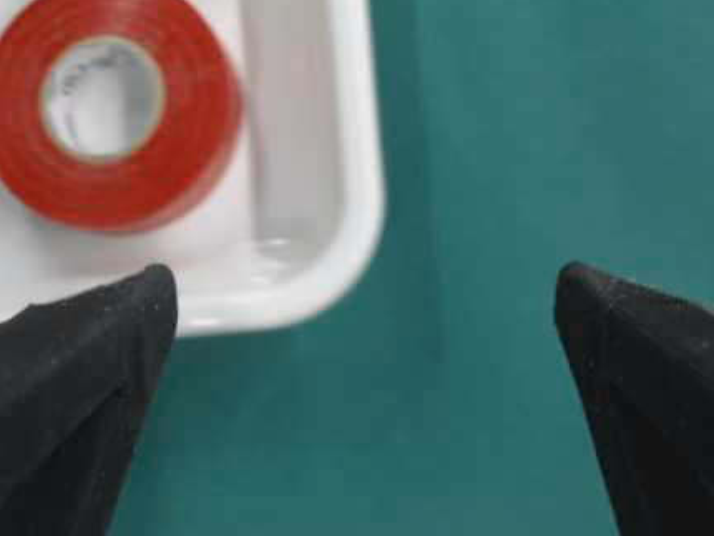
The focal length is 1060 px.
Find which of the red tape at (108, 103) and pixel (669, 409) lies farther from the camera.
The red tape at (108, 103)

Report the point-to-point distance between pixel (117, 100) and the red tape at (108, 103). In mm, please. A rough figure will do. Spell it out.
Three millimetres

Give the depth of pixel (117, 100) relative to the camera. In mm, please. A rough figure will do. Spell it out.
Three hundred sixteen millimetres

Tell me how far into the scene pixel (281, 180) sits, measured from the camera. In mm, please. A rough figure will do. Spell it out.
Three hundred nine millimetres

